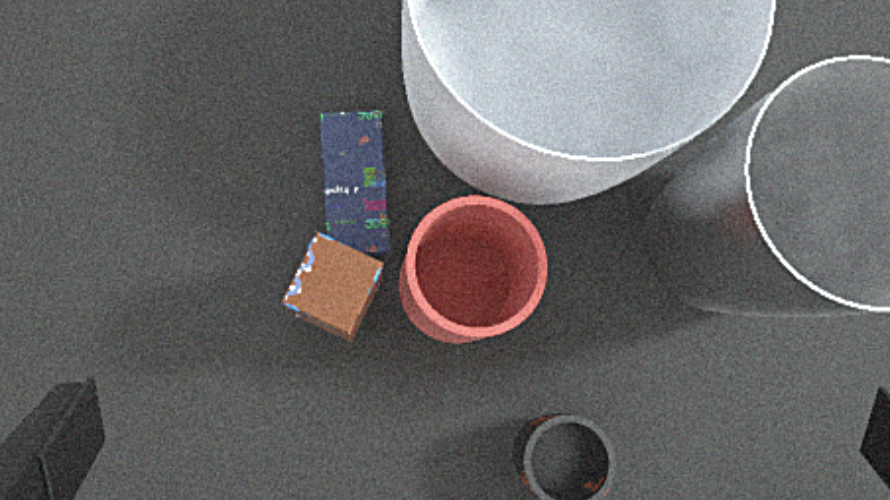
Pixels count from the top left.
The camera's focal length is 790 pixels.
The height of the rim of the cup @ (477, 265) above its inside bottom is 7 cm.
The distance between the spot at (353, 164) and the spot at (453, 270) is 7 cm.
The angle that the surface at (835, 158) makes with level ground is 85°.
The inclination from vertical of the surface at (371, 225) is 90°.
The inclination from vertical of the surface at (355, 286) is 89°.
